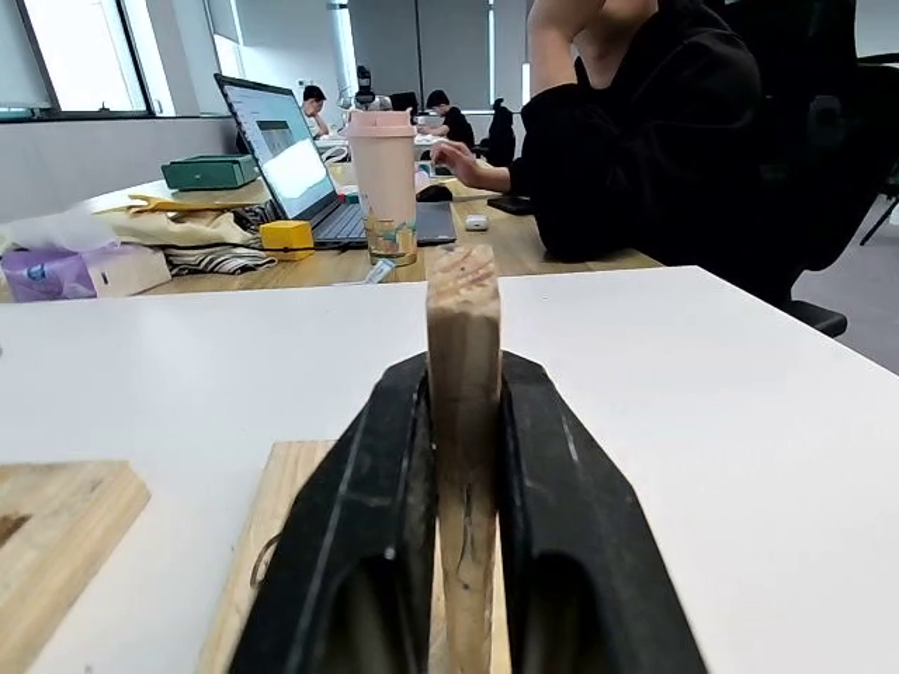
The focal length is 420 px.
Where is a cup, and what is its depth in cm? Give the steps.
Location: (379, 134)
Endpoints: (359, 189), (414, 188)
Size in the image = sqrt((414 - 359)**2 + (189 - 188)**2) = 55 px
Real size ~ 6.7 cm
Distance = focal length * real size / size in the image = 420 * 6.7 / 55 = 51.2 cm
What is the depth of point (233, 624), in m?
0.135
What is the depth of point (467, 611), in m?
0.098
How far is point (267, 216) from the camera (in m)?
0.676
